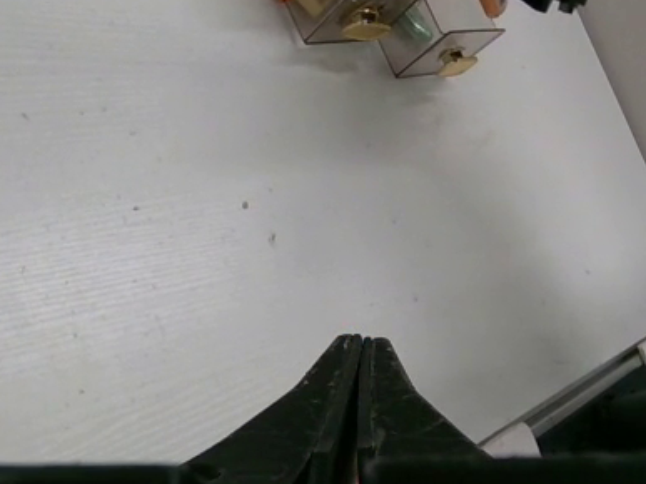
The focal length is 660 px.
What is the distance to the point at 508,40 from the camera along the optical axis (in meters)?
0.684

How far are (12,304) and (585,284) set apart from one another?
1.602 ft

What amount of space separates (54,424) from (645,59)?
746mm

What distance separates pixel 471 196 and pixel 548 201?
0.361 feet

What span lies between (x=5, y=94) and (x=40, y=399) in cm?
16.4

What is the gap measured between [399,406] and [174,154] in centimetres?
33.8

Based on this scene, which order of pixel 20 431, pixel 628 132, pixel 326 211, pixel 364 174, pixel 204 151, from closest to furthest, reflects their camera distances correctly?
pixel 20 431 → pixel 204 151 → pixel 326 211 → pixel 364 174 → pixel 628 132

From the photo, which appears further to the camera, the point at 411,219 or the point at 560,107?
the point at 560,107

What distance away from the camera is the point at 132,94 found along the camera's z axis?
1.343 feet

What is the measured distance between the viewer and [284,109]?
1.552ft

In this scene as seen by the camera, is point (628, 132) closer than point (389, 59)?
No

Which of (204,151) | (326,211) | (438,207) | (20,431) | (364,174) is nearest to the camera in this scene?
(20,431)

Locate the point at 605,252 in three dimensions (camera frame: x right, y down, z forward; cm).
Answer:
(29.0, 1.1, 64.8)

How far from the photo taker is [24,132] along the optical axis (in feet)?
1.193

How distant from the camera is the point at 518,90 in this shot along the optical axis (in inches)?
25.97

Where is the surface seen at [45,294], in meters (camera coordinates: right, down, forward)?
(-0.138, 0.027, 0.339)

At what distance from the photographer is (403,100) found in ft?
1.808

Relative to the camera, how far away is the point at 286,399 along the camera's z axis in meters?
0.103

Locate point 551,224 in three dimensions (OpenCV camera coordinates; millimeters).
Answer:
(219, -17, 610)

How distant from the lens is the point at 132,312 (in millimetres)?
359

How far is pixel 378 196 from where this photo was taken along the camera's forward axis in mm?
494

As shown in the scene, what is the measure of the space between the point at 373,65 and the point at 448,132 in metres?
0.088

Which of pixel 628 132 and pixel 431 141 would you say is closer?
pixel 431 141
